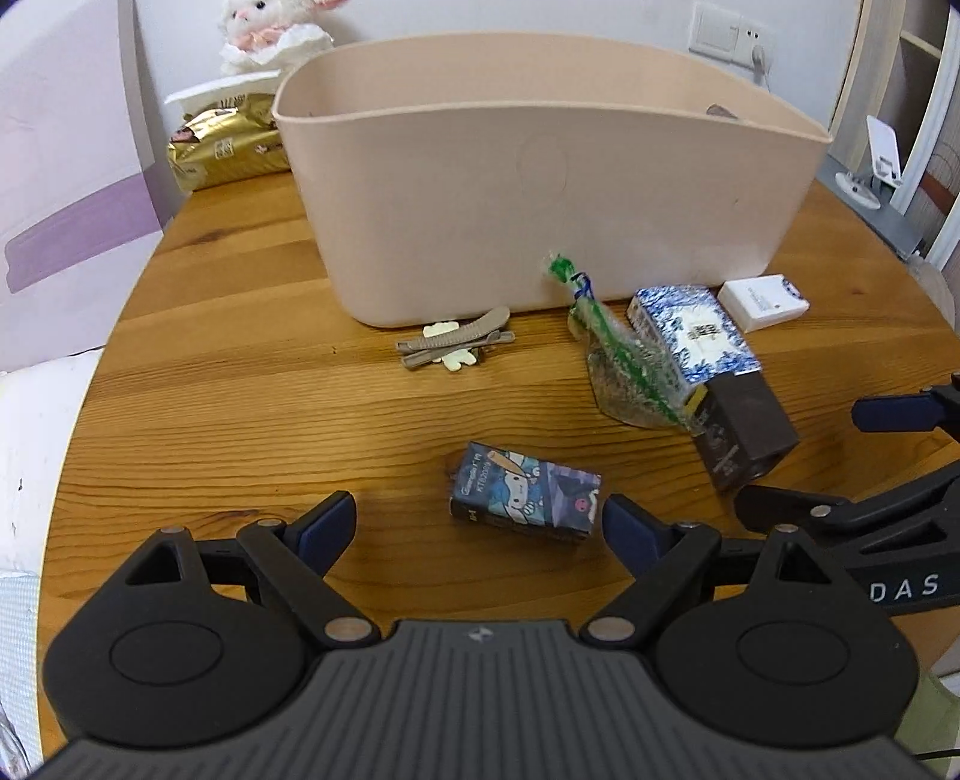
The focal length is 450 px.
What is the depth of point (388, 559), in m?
0.154
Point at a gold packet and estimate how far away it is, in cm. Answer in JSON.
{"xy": [231, 141], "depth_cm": 31.3}
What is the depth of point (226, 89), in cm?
28.4
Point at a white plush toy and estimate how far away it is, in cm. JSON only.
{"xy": [268, 33], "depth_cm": 31.3}
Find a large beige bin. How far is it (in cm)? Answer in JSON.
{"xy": [448, 161], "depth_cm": 13.9}
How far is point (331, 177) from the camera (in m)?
0.140
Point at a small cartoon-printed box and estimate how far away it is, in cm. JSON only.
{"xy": [504, 488], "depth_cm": 14.7}
